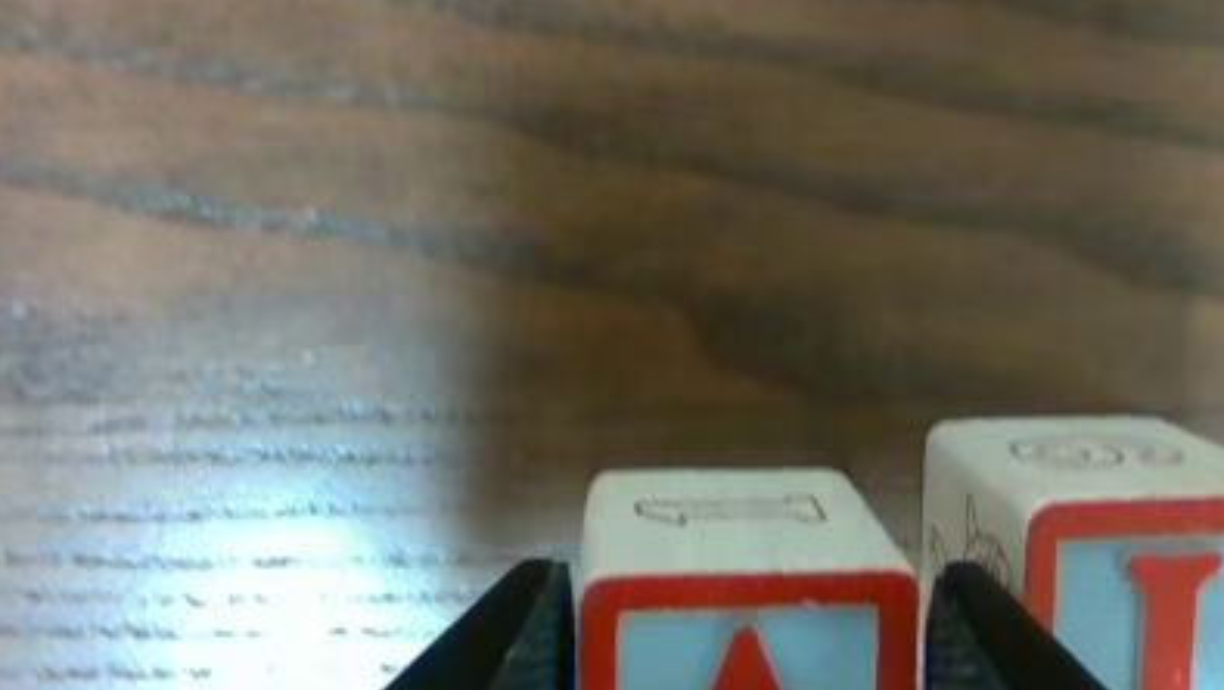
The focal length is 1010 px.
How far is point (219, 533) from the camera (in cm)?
10.9
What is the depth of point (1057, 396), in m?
0.120
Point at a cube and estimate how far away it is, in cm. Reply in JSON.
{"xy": [750, 595], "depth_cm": 8.2}
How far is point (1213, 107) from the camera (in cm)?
11.9
